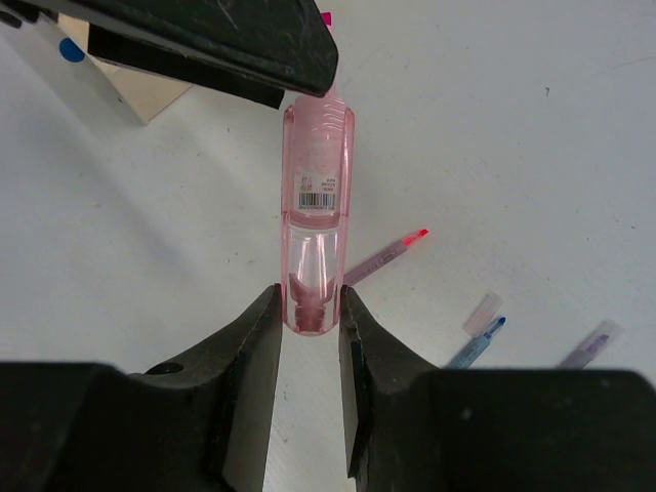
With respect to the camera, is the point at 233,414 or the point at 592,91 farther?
the point at 592,91

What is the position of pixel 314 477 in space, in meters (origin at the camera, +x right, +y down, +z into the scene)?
(-0.011, 0.172, 0.305)

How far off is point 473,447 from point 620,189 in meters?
0.433

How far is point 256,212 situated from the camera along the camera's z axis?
0.351m

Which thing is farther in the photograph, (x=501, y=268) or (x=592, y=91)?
(x=592, y=91)

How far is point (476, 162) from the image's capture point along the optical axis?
1.211 ft

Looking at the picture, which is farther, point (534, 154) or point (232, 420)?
point (534, 154)

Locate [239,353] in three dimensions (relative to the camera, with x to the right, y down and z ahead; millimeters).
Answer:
(-19, 21, 85)

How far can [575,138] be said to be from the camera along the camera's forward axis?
1.242ft

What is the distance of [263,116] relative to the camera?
37.2 cm

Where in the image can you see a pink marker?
[316,164]

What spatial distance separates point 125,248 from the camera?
0.340m

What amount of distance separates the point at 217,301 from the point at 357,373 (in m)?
0.275

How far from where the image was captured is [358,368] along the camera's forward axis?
78 mm

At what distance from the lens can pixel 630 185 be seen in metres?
0.370

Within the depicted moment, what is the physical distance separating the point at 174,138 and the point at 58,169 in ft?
0.344

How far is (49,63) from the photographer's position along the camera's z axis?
377mm

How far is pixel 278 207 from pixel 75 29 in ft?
0.685
